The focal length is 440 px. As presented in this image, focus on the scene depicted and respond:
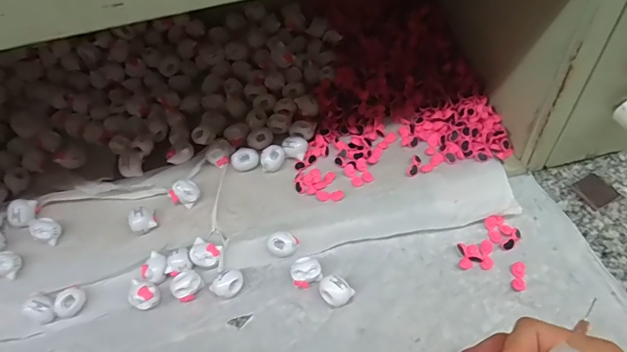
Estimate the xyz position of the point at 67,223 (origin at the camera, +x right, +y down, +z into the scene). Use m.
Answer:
(-0.231, 0.044, 0.409)

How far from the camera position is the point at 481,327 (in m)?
0.336

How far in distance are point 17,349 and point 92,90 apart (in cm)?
27.5

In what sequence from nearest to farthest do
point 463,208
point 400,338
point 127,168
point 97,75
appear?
point 400,338 → point 463,208 → point 127,168 → point 97,75

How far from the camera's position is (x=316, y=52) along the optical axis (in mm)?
503

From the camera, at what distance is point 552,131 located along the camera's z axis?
36.3cm

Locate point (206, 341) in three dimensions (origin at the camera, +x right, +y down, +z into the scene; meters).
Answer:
(-0.086, 0.132, 0.347)

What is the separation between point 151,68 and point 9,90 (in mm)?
156

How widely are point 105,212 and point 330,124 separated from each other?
232 millimetres

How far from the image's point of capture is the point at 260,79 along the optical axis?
0.482m

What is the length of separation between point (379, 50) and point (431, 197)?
7.53 inches

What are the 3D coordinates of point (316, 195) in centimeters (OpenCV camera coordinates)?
(0.3, 1.8, 39.9)

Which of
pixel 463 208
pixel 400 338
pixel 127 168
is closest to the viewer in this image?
pixel 400 338

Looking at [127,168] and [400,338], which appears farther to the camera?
[127,168]

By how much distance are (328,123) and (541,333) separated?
270mm

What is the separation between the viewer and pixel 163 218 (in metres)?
0.402

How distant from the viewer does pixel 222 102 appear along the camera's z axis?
46.9 centimetres

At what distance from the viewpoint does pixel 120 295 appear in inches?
14.79

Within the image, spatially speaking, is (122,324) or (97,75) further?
(97,75)

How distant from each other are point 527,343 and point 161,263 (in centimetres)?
28.6

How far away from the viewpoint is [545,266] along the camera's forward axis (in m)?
0.354

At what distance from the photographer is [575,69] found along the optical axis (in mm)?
309
